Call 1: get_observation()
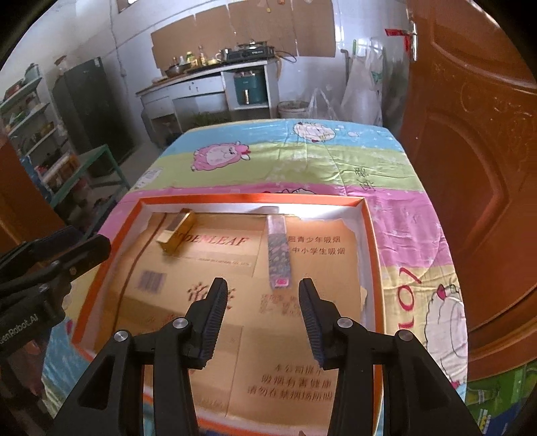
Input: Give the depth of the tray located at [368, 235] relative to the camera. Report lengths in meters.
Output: 0.183 meters
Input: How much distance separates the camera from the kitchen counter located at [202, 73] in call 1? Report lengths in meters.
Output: 1.146 meters
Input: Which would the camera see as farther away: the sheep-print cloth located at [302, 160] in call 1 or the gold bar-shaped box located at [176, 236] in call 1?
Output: the sheep-print cloth
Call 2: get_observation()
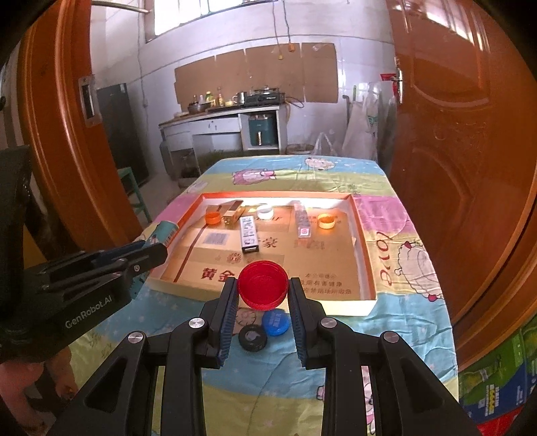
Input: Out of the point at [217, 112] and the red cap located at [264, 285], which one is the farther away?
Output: the point at [217, 112]
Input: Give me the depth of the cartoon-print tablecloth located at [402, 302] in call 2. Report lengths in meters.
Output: 0.207 meters
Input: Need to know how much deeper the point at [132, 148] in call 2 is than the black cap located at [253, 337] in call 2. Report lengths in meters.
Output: 2.009 meters
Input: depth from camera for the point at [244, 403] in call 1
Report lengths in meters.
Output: 0.123 meters
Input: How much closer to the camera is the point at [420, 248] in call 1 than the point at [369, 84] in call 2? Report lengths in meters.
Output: 1.262 meters
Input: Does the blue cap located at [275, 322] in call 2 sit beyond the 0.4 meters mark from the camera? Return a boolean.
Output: false
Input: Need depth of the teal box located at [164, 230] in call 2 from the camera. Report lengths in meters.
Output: 0.179 meters
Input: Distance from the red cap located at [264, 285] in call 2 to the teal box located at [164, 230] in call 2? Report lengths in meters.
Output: 0.114 meters
